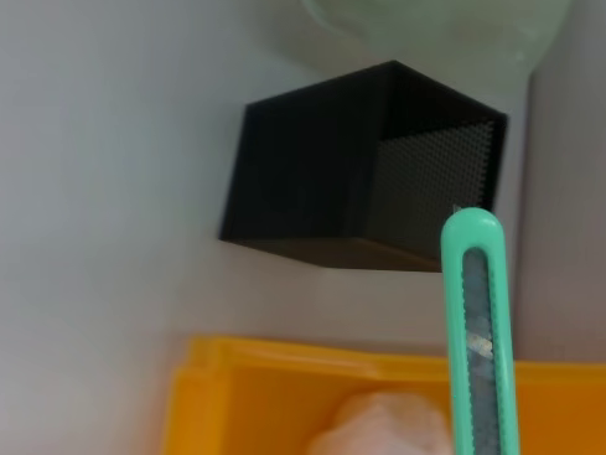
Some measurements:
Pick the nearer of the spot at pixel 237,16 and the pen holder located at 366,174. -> The nearer one is the pen holder located at 366,174.
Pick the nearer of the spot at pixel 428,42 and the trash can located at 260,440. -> The nearer one is the trash can located at 260,440.
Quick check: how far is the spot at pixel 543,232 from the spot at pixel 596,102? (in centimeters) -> ~8.7 centimeters
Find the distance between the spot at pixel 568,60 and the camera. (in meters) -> The spot at pixel 568,60 sits about 0.485 meters away.
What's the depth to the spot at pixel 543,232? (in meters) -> It's 0.487 meters away.
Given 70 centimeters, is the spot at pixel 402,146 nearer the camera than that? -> Yes.
